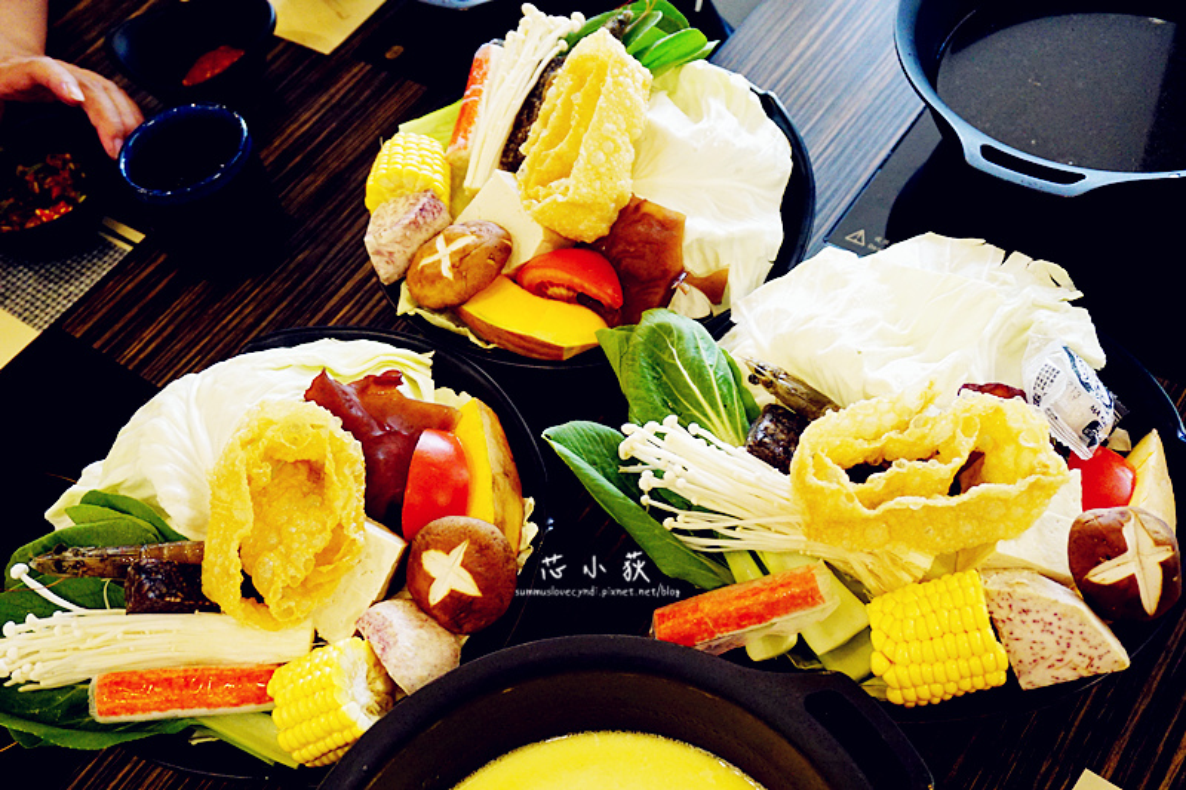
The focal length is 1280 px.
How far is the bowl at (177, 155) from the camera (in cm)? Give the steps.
Edges: (119, 155), (250, 154)
Real size ≈ 7.9 cm
Size in the image = √((250 - 119)² + (155 - 154)²) = 131 px
Distance = focal length × real size / size in the image = 1280 × 7.9 / 131 = 77.2 cm
